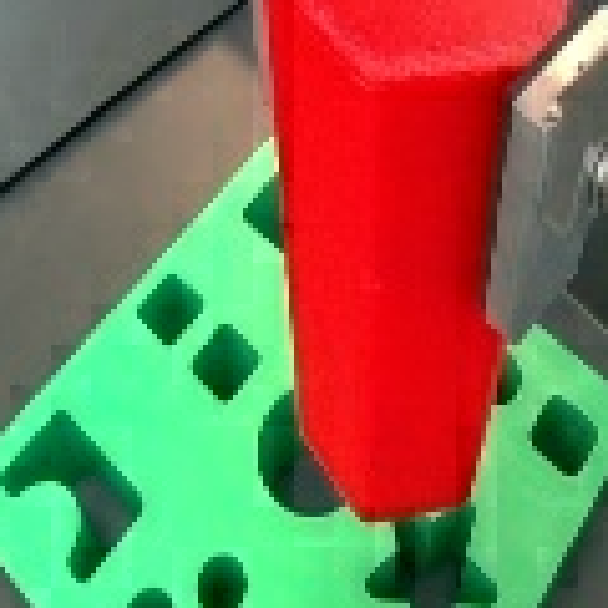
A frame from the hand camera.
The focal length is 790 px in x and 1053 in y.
camera depth of the peg located at (x=387, y=179): 12.2cm.
dist the surface at (x=190, y=22) to the surface at (x=78, y=124): 9.5cm.
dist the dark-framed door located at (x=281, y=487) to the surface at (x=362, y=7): Not in frame.
